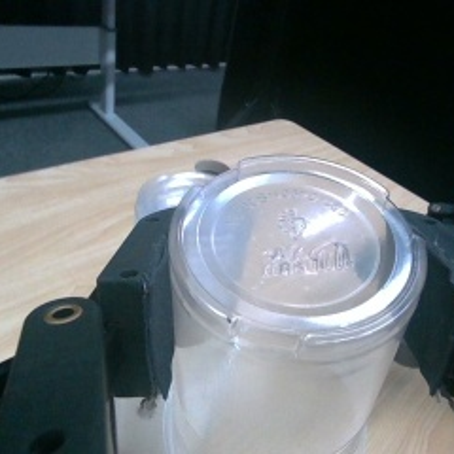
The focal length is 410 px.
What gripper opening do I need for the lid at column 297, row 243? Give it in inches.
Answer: It's about 2.0 inches across.
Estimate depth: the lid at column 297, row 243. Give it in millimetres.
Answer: 91 millimetres.
